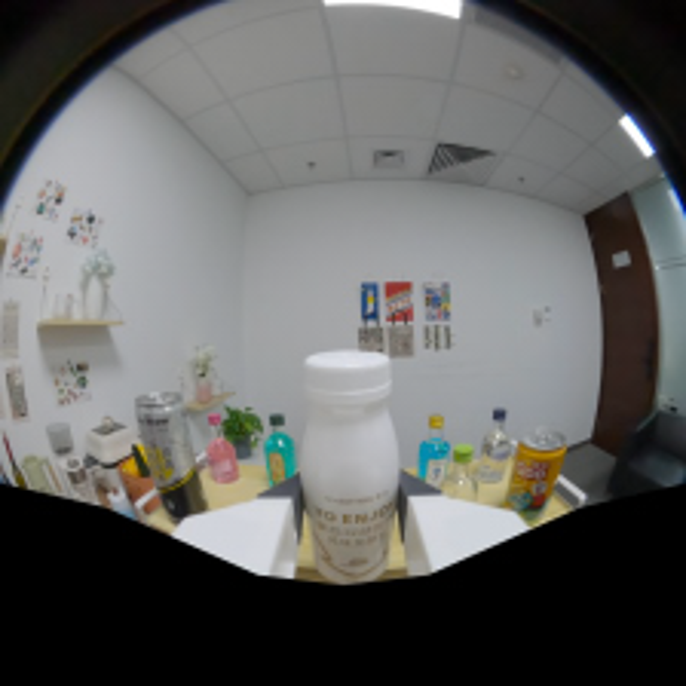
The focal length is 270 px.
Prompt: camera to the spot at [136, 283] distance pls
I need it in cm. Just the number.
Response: 90.7

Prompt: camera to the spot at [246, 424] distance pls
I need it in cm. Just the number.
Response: 135.0

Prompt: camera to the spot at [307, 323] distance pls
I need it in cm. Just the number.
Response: 201.8

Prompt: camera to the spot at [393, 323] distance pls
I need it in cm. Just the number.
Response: 195.9

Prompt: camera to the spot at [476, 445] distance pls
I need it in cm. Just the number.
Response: 193.8

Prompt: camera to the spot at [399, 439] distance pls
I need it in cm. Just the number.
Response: 198.7

